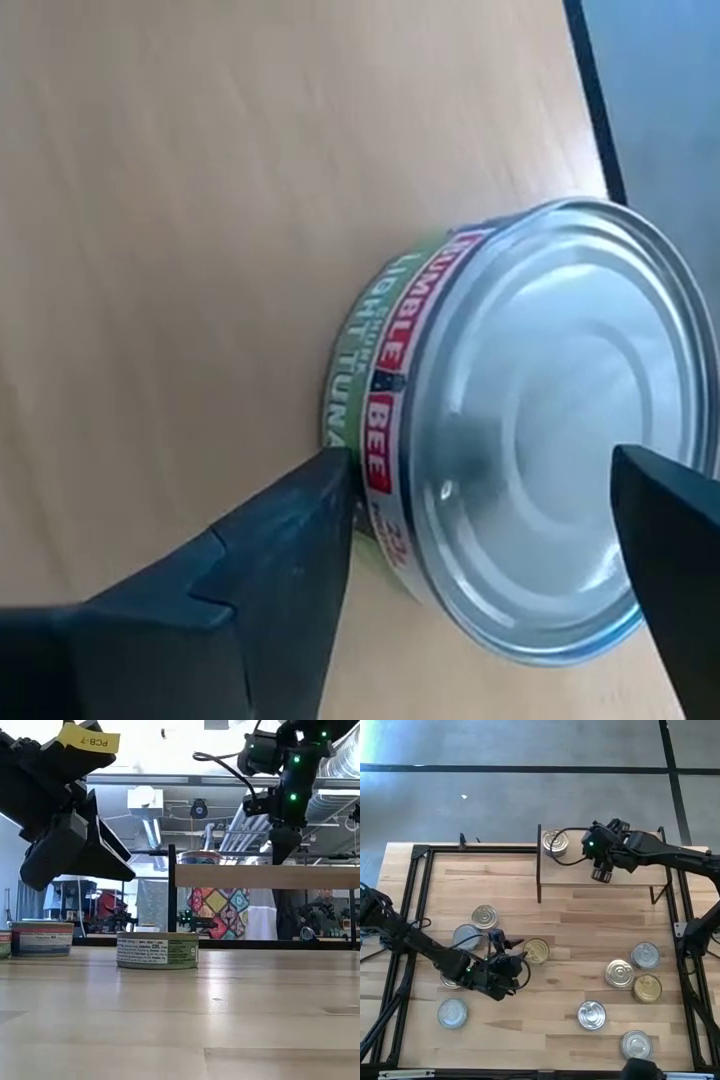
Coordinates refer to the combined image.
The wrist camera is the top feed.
What tool-frame translation puts the tip on the silver tin at (x=528, y=433) in inches?

Right 0.3 in, up 0.1 in, forward 0.5 in

